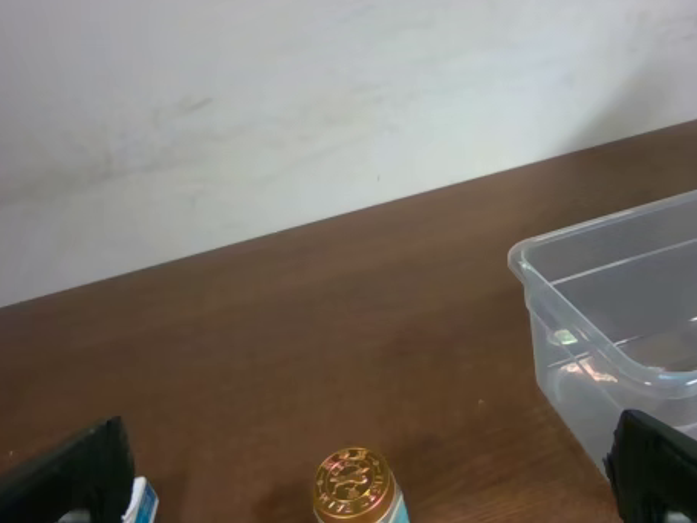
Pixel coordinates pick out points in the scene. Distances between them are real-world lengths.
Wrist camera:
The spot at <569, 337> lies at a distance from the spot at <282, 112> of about 43.5 cm.
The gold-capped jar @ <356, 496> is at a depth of 21.9 cm.
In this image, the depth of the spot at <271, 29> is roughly 53.1 cm.
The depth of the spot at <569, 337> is 22.9 cm.
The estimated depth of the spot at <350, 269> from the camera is 50.6 cm.
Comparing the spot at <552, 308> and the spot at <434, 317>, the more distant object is the spot at <434, 317>.
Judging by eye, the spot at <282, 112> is 56.9 cm from the camera.
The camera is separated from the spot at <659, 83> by 63.0 cm.
